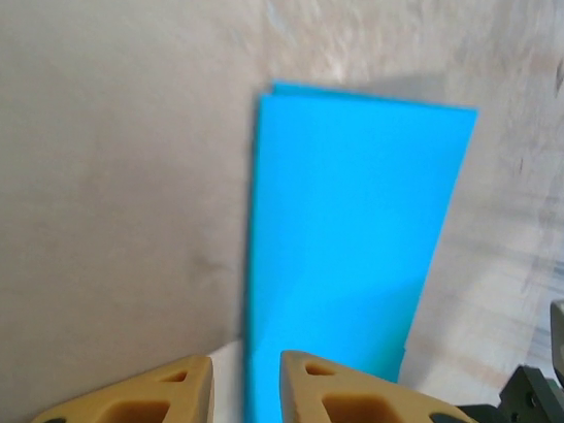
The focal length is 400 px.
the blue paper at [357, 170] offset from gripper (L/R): 3 cm right
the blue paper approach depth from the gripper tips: 4 cm
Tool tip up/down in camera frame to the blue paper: up
